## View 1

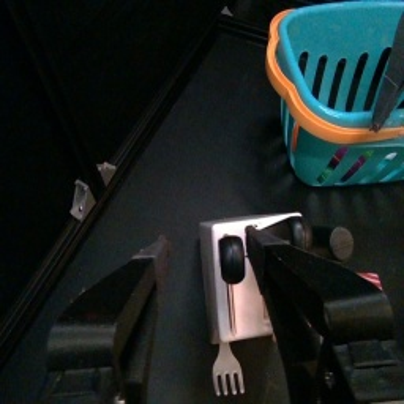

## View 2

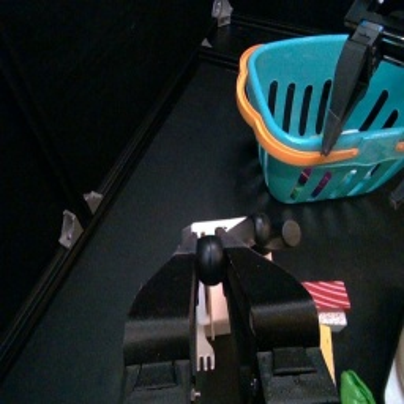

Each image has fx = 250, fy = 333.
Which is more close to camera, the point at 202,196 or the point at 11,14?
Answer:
point at 11,14
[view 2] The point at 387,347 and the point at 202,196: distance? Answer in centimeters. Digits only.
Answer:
28.3
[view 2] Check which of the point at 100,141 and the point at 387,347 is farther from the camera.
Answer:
point at 100,141
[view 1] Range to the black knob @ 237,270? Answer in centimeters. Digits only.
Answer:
12.8
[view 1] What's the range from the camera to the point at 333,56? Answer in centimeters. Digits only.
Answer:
36.3
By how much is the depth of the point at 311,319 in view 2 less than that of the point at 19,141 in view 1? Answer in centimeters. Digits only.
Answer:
16.8
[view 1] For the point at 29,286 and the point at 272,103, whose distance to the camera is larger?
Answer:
point at 272,103
